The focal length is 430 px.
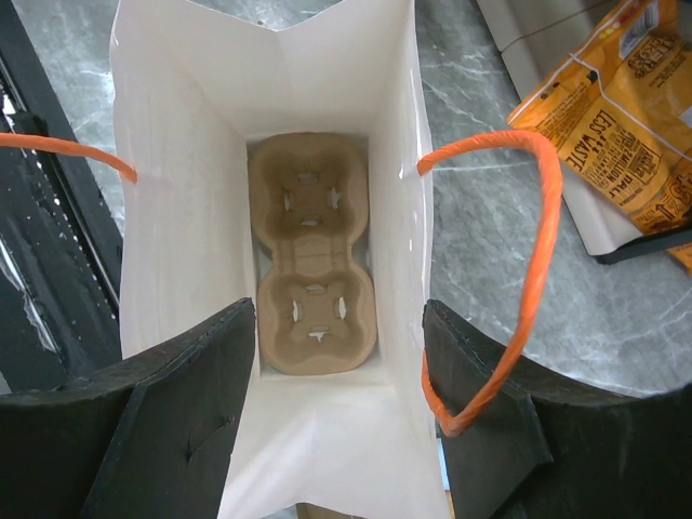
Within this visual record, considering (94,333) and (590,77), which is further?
(94,333)

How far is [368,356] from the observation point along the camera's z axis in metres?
0.39

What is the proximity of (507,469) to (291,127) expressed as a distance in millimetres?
334

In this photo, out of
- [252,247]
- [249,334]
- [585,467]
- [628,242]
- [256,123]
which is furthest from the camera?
[628,242]

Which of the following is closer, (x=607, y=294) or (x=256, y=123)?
(x=256, y=123)

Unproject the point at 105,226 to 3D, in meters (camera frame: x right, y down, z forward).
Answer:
(-0.240, -0.029, 0.408)

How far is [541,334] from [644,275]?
5.20 inches

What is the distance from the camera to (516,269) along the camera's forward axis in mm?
441

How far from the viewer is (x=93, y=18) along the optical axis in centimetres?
40.4

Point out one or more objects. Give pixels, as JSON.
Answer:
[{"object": "bag", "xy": [174, 162]}]

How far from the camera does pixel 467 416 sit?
0.09 metres

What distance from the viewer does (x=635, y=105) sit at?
387mm

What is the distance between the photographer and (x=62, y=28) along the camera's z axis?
0.40m

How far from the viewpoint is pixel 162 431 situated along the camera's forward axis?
3.11 inches

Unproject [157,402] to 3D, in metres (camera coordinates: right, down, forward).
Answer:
(-0.036, 0.026, 0.077)

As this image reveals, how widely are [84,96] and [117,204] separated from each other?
10.8cm

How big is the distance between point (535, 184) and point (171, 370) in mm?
433

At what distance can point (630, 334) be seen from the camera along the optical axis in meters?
0.45
